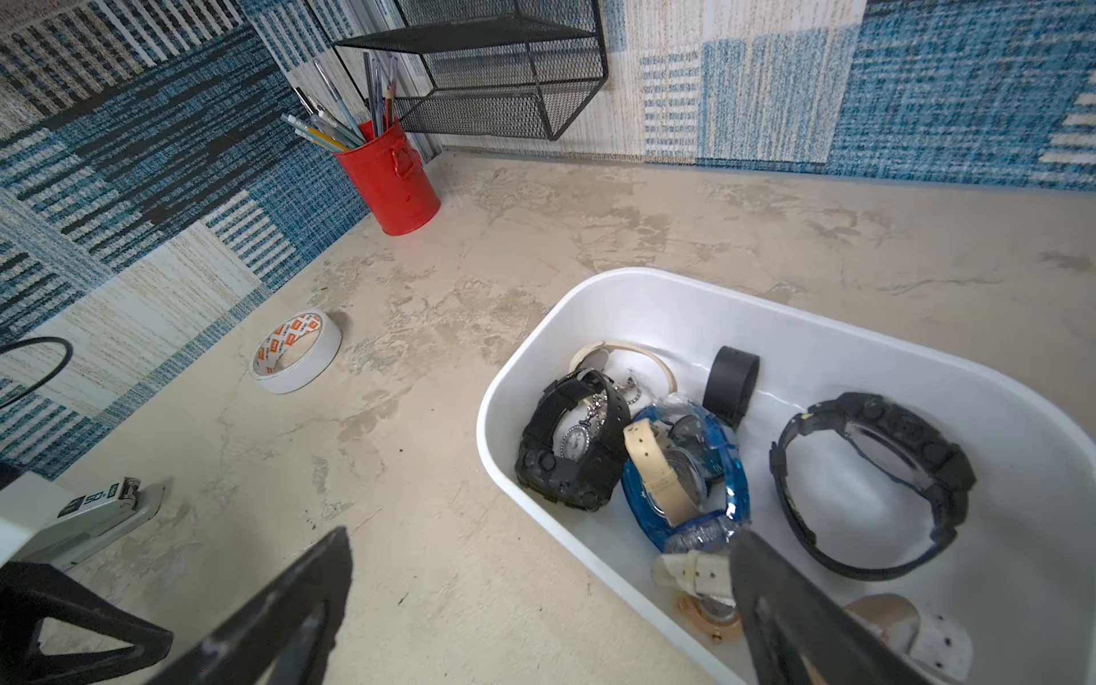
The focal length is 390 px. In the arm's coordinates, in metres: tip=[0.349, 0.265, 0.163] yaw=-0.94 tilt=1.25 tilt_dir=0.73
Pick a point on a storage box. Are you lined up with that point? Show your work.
Storage box: at (652, 295)
Spot straight below the gripper: (624, 654)
Error right in the image ≈ 0.052 m
Error up in the image ≈ 0.182 m
Image right, in the arm's axes = (cos(yaw), sin(yaw)) = (cos(-0.94), sin(-0.94)) = (0.590, -0.808)
Image up, in the arm's axes = (-sin(yaw), cos(yaw)) = (0.808, 0.590)
Move = error right × image right + error up × image up = 0.052 × (0.590, -0.808) + 0.182 × (0.808, 0.590) = (0.178, 0.065) m
New position = tip + move = (0.349, 0.265) + (0.178, 0.065) = (0.527, 0.330) m
Length of the move = √(0.178² + 0.065²) = 0.189 m
Lined up (within 0.02 m)? 0.189 ≥ 0.02, so no
